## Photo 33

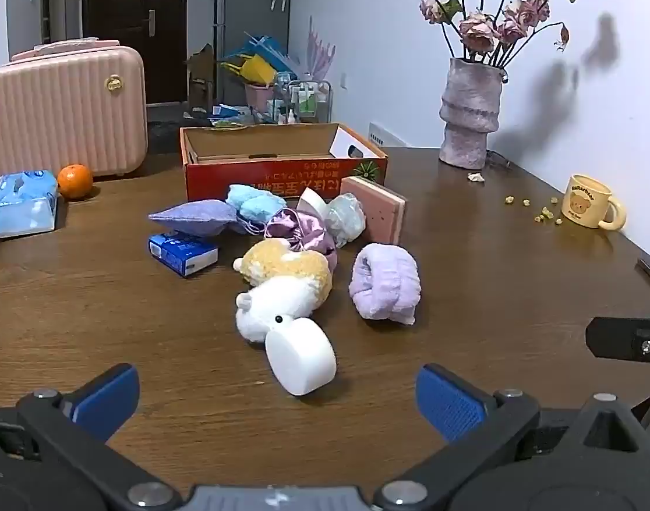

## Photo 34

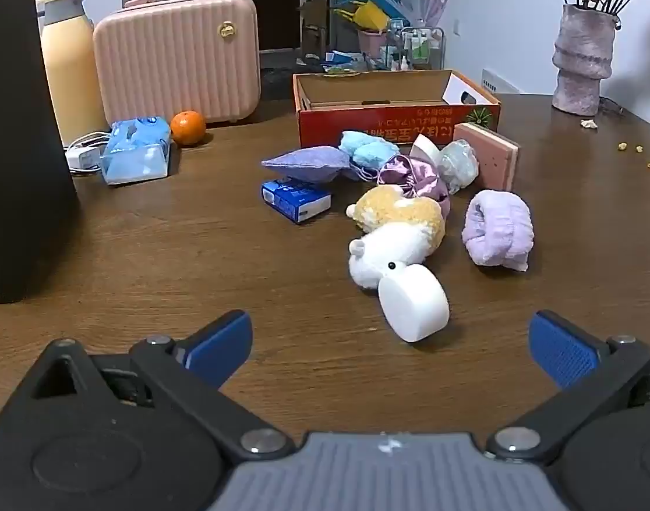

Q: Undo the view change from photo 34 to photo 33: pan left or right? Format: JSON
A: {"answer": "left"}
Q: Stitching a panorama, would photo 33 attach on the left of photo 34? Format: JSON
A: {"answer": "no"}
